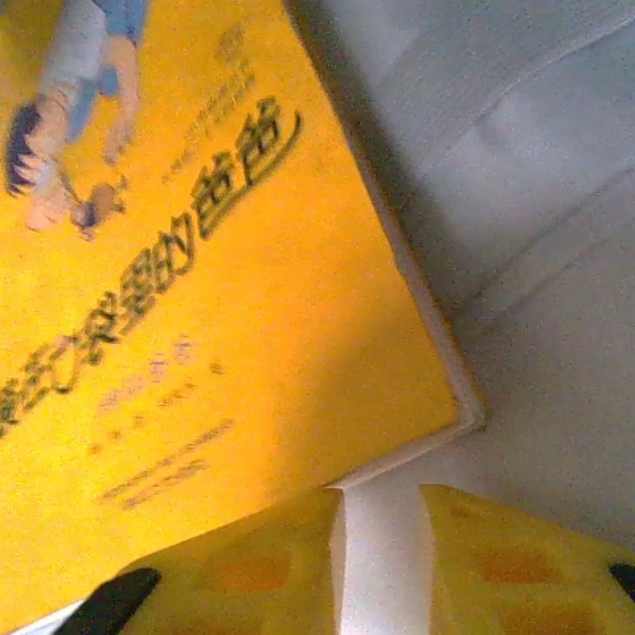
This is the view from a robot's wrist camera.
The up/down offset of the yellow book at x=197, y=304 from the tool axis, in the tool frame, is 1.0 in up.
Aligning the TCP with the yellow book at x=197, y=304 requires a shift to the left.
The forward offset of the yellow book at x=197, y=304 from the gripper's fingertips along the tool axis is 1.5 in.
